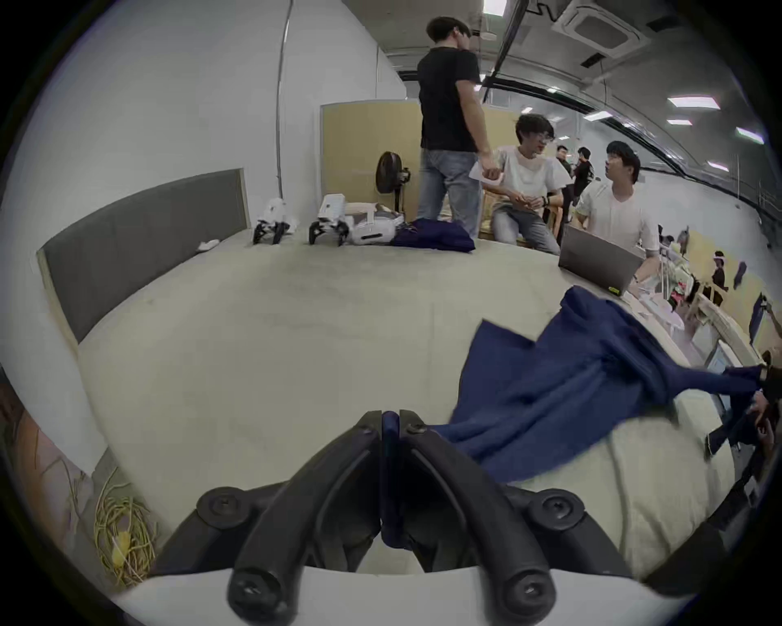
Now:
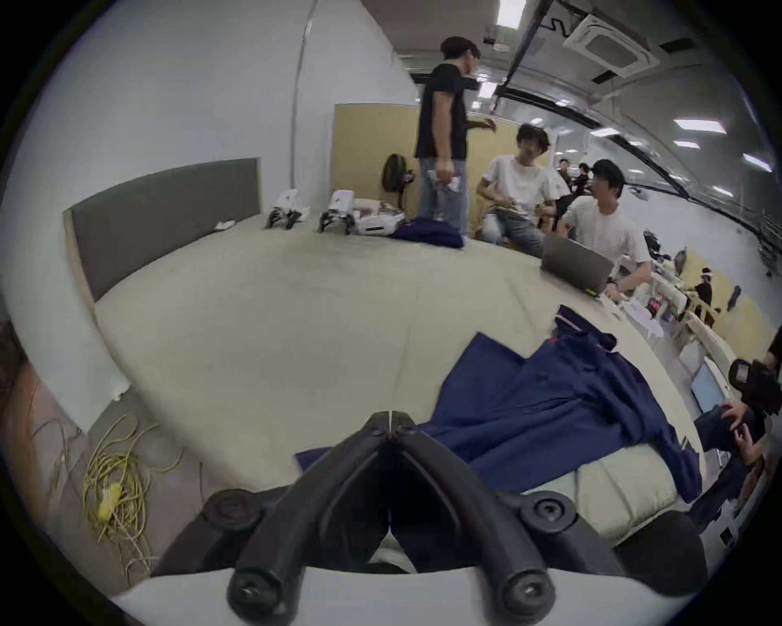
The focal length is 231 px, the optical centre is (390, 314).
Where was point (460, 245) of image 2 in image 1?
[470, 247]
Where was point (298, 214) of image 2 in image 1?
[286, 226]
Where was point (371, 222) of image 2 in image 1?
[367, 229]
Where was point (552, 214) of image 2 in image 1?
[560, 205]
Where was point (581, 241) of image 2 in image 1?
[598, 233]
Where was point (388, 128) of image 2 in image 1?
[378, 126]
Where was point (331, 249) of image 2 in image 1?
[325, 262]
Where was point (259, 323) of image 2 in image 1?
[235, 377]
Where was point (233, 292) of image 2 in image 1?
[210, 330]
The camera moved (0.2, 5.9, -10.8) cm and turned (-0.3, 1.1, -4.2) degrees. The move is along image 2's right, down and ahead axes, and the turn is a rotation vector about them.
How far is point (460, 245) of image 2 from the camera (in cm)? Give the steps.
Same point in image 1: (470, 247)
Lens distortion: small
With the camera's turn undone = (470, 247) rotated by (0.3, -1.1, 4.2) degrees = (470, 252)
Disparity in x = 470 - 460 = 10 px
Pixels from centre = 470 - 390 = 80 px
Depth = (focal length * move right - pixels from centre * move ahead) / disparity = (231 * 0.2 - 80 * (-10.8)) / 10 = (46.2 - (-864)) / 10 = 910.2 / 10 = 91.0 cm
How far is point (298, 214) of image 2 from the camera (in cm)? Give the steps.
Same point in image 1: (286, 226)
Lens distortion: too large to triangulate
Depth: about 108.9 cm
